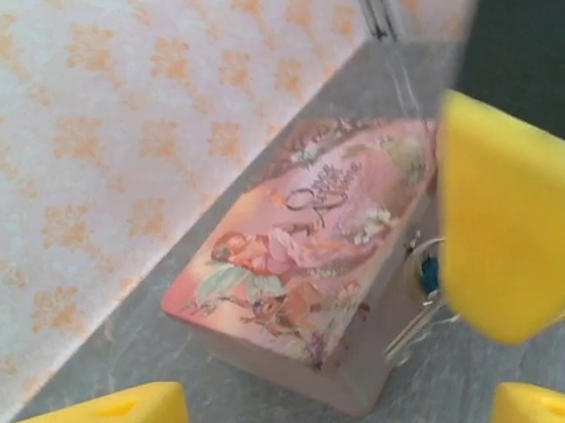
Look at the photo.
> Suppose another picture is butted against this photo's left edge. Is the padlock at <427, 275> nearer that shared border than the opposite edge?
No
> If x were measured leftward from the right edge, which of the padlock at <427, 275> and the image centre would have the higher x, the centre or the object?
The centre
